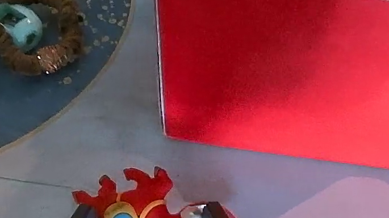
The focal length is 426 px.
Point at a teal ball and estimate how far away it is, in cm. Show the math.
Pixel: (19, 23)
Endpoints: (7, 33), (34, 11)
Size in pixels = √((34 - 7)² + (33 - 11)²) = 35 px
Real size ≈ 2.0 cm
Depth = focal length · real size / size in pixels = 426 · 2.0 / 35 = 24.3 cm
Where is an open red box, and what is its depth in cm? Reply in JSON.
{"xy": [351, 74], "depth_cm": 13.5}
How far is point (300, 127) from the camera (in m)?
0.171
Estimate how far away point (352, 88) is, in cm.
14.1
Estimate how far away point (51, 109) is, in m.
0.220
